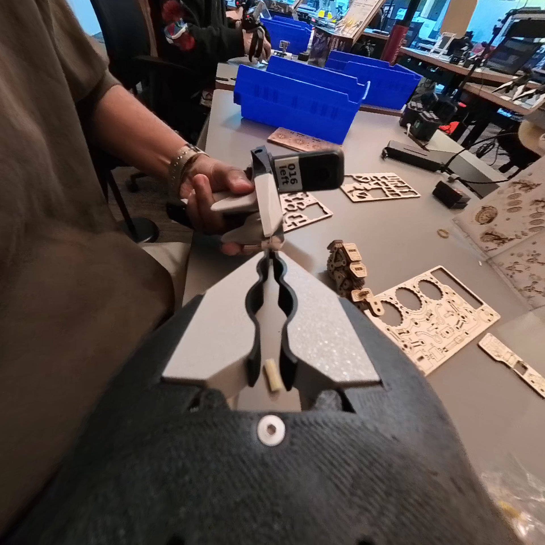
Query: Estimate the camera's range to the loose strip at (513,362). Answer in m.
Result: Close to 0.245 m.
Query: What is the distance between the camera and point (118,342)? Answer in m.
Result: The camera is 0.190 m from point (118,342).
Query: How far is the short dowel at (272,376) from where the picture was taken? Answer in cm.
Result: Somewhere near 19.4 cm.
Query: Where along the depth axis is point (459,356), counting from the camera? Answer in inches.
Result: I'd estimate 9.6 in.
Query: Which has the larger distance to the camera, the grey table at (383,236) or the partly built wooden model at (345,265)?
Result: Looks like the grey table.
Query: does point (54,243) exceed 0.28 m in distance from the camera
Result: No.
